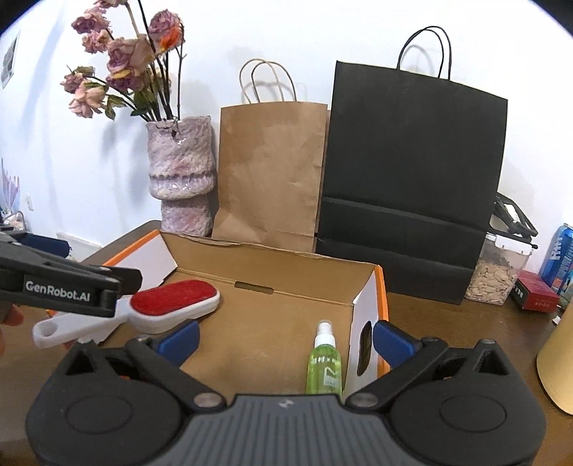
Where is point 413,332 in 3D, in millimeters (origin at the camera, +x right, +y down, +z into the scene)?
(165, 95, 311)

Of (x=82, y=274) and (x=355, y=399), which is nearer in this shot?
(x=355, y=399)

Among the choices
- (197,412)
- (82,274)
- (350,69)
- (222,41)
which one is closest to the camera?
(197,412)

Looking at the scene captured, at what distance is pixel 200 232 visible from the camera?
0.506 m

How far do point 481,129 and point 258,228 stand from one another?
388 millimetres

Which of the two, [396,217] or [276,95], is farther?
[276,95]

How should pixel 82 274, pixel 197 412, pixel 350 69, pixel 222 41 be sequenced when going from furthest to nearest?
pixel 222 41 > pixel 350 69 > pixel 82 274 > pixel 197 412

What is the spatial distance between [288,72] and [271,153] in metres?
0.165

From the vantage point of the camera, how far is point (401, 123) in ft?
0.956

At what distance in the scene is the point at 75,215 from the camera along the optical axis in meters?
0.782

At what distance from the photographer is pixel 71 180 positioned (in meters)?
0.705

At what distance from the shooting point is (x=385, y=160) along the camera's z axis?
32.0cm

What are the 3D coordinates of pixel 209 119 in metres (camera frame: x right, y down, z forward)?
(-0.142, -0.255, 0.425)

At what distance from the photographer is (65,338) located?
0.164 metres

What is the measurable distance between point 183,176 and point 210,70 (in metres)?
0.238

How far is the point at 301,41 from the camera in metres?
0.354

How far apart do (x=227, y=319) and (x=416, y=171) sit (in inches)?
12.29

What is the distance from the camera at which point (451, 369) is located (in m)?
0.074

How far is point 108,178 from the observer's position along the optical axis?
638 mm

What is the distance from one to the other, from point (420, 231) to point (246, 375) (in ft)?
0.955

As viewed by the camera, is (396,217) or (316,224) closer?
(396,217)

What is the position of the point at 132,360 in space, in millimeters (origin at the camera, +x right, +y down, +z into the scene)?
(-51, 33, 72)

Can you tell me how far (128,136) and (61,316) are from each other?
57.1 cm
